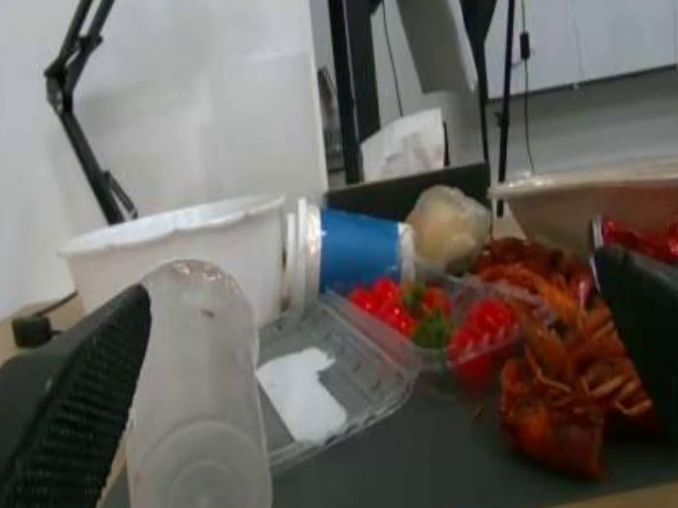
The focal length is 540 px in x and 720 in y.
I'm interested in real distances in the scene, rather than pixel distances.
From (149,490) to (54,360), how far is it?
133 mm

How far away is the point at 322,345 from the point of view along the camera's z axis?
41.9cm

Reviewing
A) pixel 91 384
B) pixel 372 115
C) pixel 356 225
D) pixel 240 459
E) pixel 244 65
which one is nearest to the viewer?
pixel 91 384

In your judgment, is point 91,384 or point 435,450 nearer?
point 91,384

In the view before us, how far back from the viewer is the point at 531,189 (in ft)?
1.599

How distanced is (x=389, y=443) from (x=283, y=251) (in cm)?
24.4

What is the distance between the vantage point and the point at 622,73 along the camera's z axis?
2.600 metres

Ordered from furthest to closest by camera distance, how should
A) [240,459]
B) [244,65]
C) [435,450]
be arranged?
1. [244,65]
2. [435,450]
3. [240,459]

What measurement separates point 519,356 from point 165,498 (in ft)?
0.655

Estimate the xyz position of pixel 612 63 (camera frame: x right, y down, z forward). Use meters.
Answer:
(1.318, -0.688, 2.591)

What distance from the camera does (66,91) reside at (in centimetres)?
71.3

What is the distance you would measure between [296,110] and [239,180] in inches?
4.58

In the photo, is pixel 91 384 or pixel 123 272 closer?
pixel 91 384

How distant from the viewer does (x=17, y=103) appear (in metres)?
0.802

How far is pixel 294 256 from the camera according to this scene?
502 mm

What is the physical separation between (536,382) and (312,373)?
0.167m

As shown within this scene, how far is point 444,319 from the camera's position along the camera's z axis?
391mm

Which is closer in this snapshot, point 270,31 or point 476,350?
point 476,350

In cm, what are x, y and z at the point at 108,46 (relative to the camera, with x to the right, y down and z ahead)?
(-34.5, -23.4, 79.7)

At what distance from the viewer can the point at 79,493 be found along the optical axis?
8.9cm

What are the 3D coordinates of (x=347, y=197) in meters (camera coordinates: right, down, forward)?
(0.014, -0.057, 0.719)

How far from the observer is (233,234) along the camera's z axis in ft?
1.518

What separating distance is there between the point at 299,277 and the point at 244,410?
272 mm
